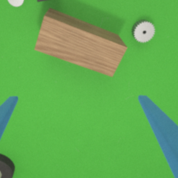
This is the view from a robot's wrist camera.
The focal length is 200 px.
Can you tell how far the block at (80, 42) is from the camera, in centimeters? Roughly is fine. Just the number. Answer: 26
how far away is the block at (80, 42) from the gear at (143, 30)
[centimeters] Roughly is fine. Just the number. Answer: 10
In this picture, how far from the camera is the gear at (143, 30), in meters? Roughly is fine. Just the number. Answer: 0.30
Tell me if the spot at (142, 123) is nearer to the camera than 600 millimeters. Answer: Yes.
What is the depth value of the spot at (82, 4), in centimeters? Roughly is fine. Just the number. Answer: 29
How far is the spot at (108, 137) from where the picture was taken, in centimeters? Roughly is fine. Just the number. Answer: 42
